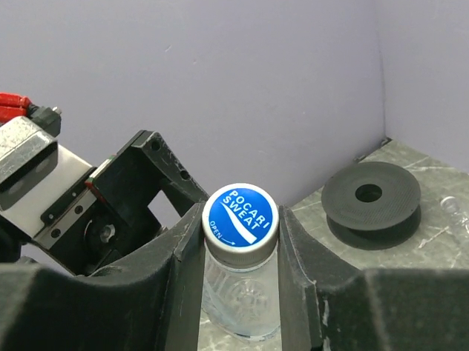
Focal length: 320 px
1. gap between jaw tips and the blue-and-white label at pixel x=240, y=214? Report lengths in inches. Reply in plain English.
My estimate: 1.1 in.
